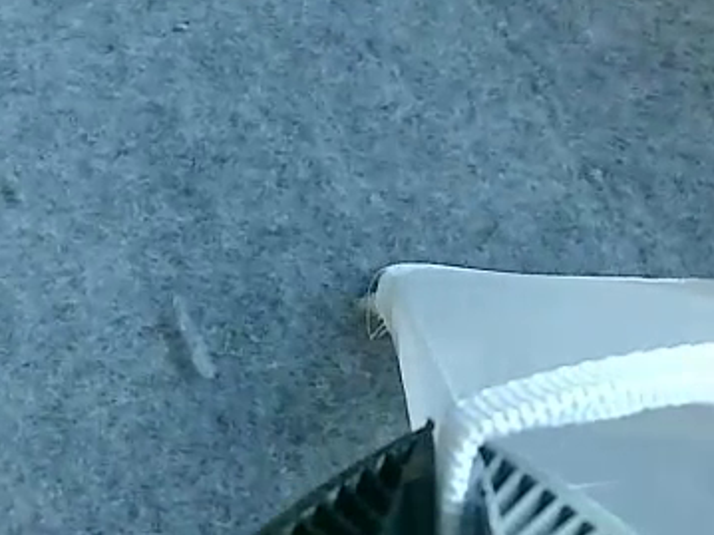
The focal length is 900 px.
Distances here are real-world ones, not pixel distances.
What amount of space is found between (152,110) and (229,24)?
0.04 m

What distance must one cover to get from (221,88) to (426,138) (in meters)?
0.08

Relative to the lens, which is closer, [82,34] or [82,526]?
[82,526]

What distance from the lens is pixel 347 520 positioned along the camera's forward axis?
112 millimetres

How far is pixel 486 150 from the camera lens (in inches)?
13.31

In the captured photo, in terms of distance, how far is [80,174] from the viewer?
0.33 metres

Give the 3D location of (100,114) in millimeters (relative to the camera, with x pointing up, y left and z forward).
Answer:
(53, 89, 335)

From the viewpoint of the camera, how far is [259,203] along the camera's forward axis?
0.33 meters

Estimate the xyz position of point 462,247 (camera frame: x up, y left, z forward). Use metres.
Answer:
(0.007, -0.038, 0.326)

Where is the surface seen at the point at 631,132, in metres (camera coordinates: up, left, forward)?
(0.053, -0.106, 0.343)

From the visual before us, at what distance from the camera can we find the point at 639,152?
34.1cm

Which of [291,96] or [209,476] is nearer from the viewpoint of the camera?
[209,476]

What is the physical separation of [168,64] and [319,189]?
71mm

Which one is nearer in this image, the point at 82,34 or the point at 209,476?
the point at 209,476

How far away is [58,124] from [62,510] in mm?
133

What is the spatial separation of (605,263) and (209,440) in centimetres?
15.5

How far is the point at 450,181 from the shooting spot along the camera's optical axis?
1.094 feet

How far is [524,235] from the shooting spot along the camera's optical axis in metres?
0.33

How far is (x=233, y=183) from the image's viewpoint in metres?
0.33

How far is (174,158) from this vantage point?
1.085ft

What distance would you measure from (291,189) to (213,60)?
0.06m
